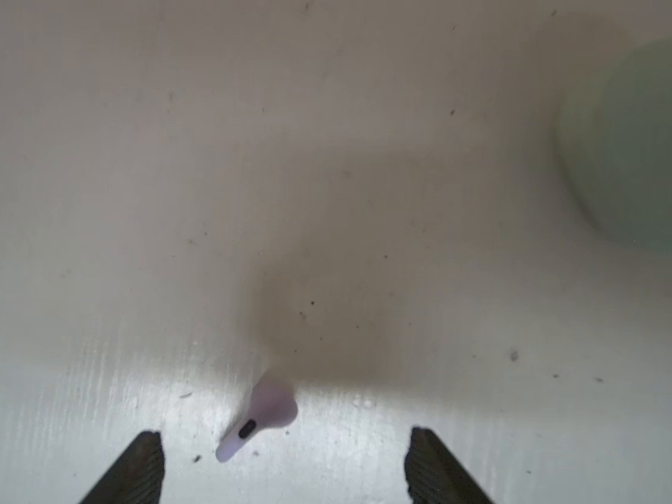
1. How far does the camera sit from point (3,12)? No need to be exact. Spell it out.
Twelve centimetres.
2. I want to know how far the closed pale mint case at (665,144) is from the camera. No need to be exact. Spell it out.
Twelve centimetres.
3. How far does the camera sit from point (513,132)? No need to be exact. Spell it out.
Fourteen centimetres.
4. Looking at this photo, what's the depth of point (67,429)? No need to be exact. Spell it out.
Thirteen centimetres.
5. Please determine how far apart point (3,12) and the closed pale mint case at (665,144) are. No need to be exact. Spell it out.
Twenty-one centimetres.
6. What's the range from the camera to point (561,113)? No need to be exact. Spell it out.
Fourteen centimetres.
